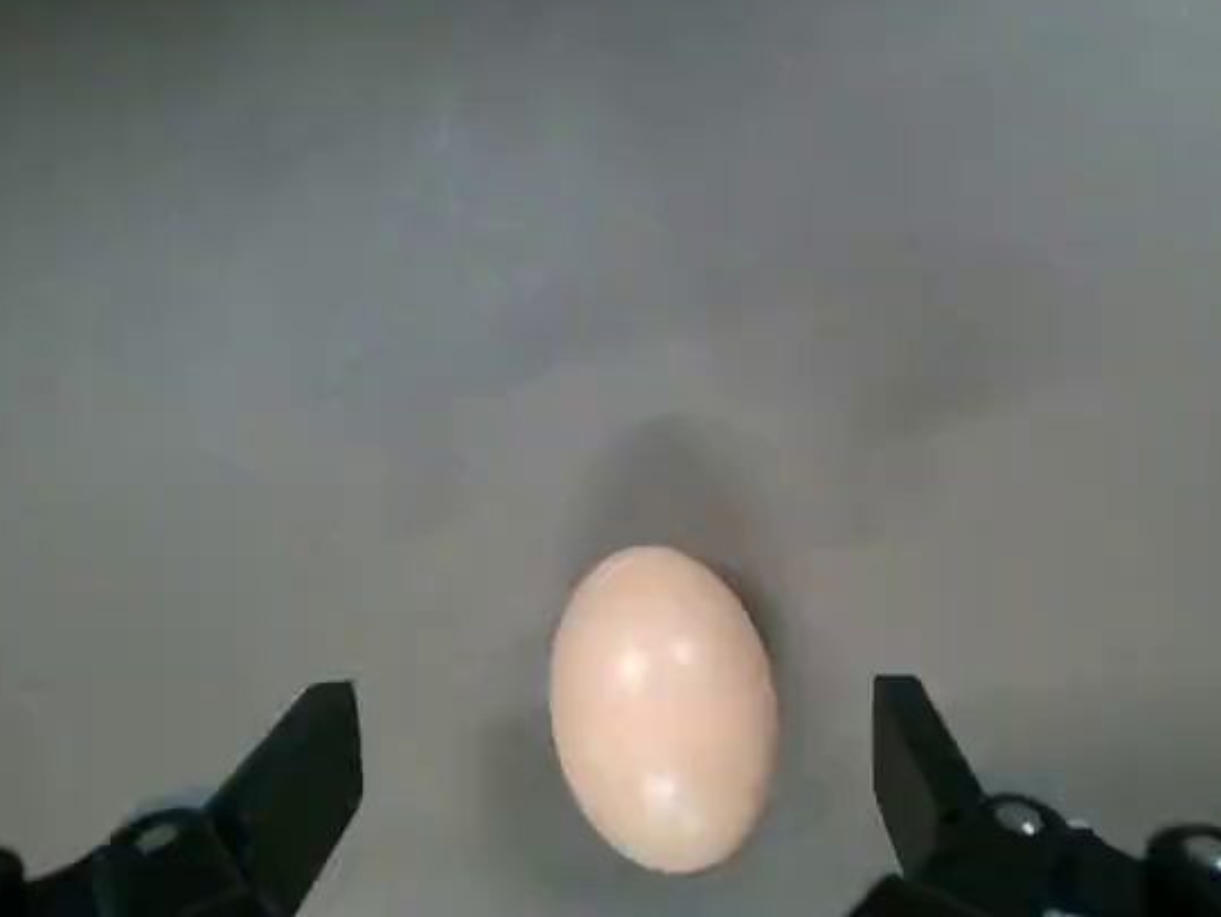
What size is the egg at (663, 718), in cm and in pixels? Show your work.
Physical span ≈ 5.3 cm
Edge pixels: (663, 548), (663, 870)
Span in the image = 870 - 548 = 322 px
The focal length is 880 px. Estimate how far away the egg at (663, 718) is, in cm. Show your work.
Depth = focal length × physical span / span in the image = 880 × 5.3 / 322 = 14.5 cm
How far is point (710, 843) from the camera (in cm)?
14.4
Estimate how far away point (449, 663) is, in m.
0.189
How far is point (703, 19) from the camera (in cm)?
19.6
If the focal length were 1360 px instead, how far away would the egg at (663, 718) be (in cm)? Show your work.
Depth = focal length × physical span / span in the image = 1360 × 5.3 / 322 = 22.4 cm
